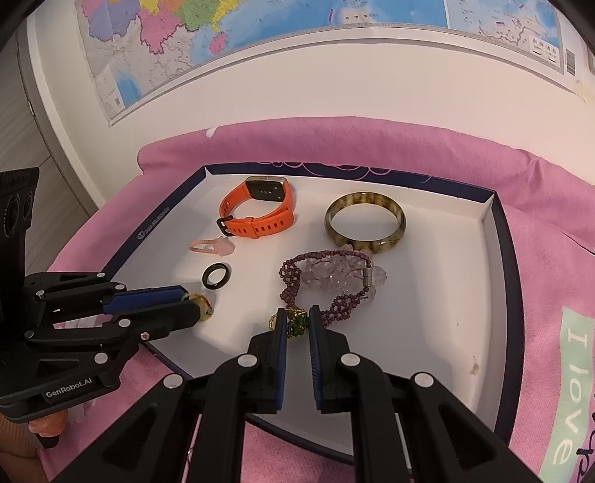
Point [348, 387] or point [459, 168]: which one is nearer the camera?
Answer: Point [348, 387]
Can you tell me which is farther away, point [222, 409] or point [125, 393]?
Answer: Point [125, 393]
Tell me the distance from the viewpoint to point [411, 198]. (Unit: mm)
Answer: 178 mm
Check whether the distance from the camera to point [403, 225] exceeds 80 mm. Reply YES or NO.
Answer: YES
